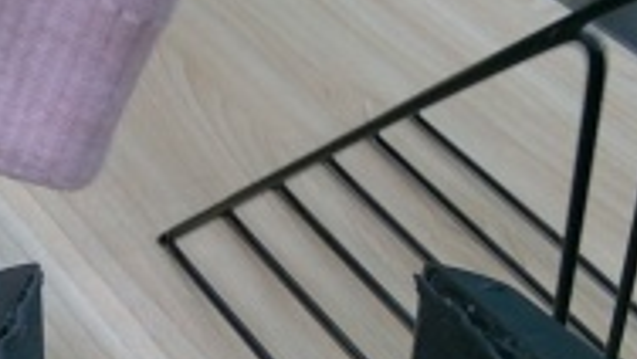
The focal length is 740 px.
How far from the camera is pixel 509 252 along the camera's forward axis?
0.358 m

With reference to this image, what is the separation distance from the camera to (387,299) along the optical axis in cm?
31.8

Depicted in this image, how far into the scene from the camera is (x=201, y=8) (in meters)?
0.415

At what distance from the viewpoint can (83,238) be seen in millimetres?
299

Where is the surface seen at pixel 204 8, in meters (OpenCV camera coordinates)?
(-0.064, -0.094, 0.416)

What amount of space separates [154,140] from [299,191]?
72 millimetres

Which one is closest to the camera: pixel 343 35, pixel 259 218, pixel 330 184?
pixel 259 218

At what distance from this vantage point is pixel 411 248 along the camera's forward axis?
0.342 meters

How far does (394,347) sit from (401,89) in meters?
0.157

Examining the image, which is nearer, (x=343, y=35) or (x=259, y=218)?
(x=259, y=218)

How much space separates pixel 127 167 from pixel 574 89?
0.259 meters

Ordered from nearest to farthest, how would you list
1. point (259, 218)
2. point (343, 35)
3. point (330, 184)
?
point (259, 218) → point (330, 184) → point (343, 35)

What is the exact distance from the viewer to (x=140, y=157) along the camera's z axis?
13.21 inches

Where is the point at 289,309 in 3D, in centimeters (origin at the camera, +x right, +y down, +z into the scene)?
(-1.2, 5.4, 30.5)

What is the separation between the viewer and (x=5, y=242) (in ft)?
0.941

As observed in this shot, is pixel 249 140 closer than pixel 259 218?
No

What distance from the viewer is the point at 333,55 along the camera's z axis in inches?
16.47

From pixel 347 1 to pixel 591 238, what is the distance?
188 mm

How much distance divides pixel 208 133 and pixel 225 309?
0.099 meters

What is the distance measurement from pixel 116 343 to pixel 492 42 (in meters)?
0.294

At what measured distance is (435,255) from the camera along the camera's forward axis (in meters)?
0.344

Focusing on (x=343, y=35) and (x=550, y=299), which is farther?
(x=343, y=35)

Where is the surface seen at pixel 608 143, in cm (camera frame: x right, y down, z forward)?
(14.8, -1.7, 42.9)
